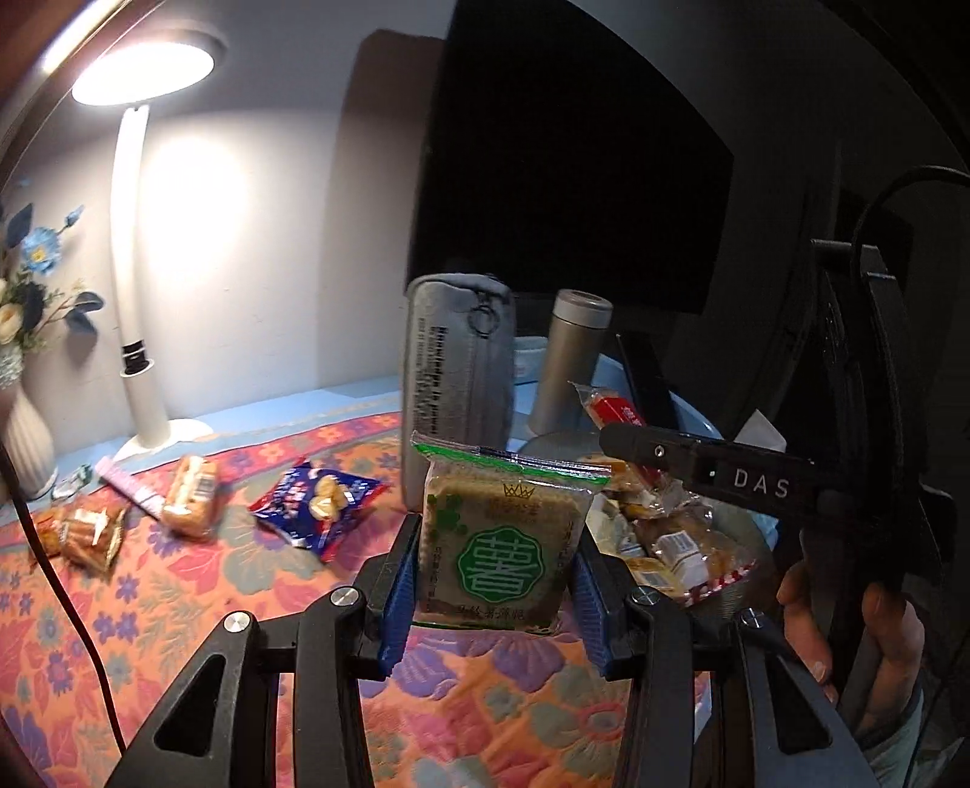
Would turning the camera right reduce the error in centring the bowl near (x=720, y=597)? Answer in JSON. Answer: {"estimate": "yes"}
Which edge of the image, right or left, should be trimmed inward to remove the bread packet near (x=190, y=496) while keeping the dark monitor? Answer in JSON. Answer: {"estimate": "left"}
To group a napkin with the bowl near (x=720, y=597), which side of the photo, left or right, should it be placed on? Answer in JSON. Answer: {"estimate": "right"}
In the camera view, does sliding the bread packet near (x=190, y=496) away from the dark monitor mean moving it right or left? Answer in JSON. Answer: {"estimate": "left"}
